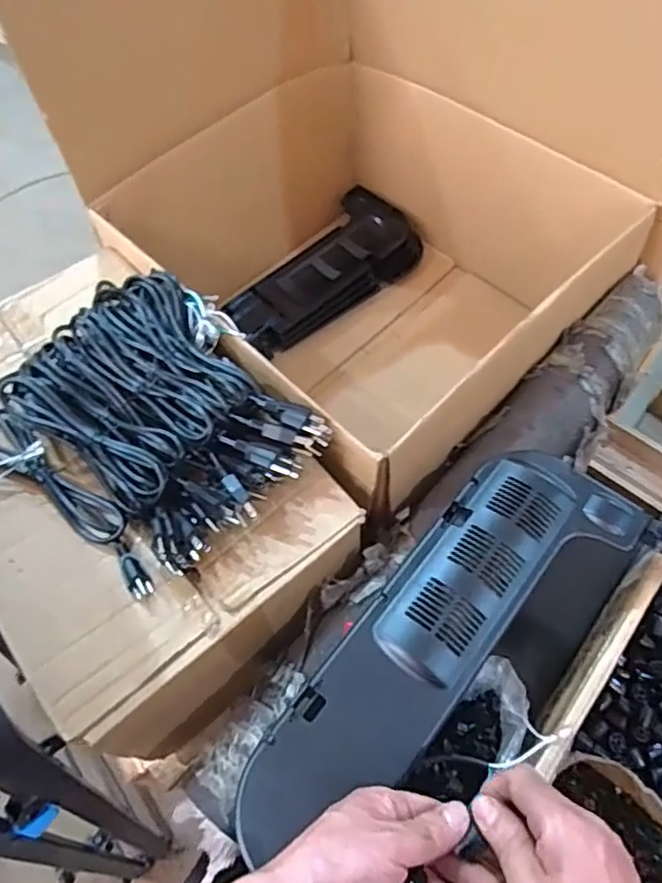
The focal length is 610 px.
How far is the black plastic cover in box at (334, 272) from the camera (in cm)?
108.0
